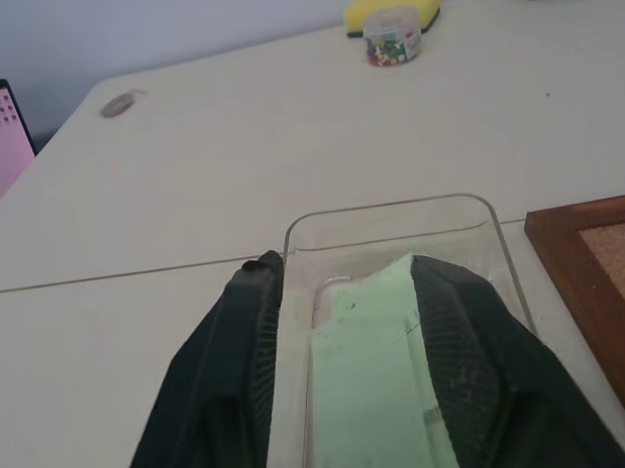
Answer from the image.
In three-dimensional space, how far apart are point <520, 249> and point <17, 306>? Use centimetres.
35.1 cm

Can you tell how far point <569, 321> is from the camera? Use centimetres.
19.1 cm

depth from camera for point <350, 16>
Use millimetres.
497 mm

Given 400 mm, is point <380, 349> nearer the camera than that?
yep

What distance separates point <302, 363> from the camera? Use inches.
7.9 in

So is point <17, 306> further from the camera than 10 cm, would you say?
yep

